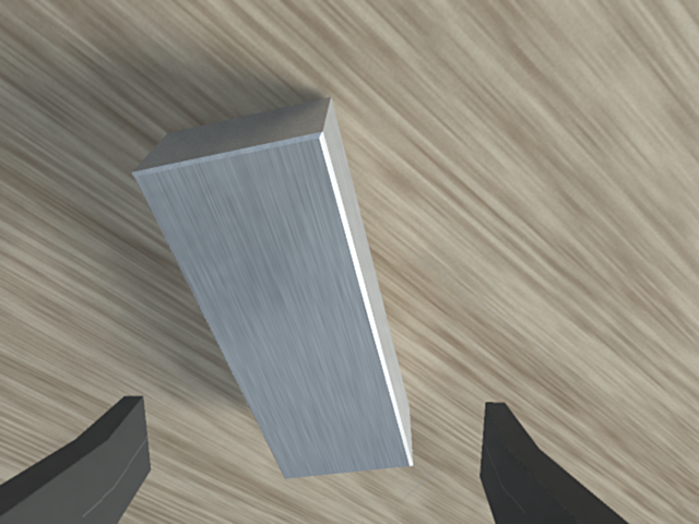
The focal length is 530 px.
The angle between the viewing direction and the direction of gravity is 34 degrees.
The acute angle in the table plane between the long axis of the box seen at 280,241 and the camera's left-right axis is 77 degrees.
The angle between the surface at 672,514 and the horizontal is 0 degrees.
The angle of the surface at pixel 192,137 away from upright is 0 degrees.
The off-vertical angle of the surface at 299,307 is 90 degrees.
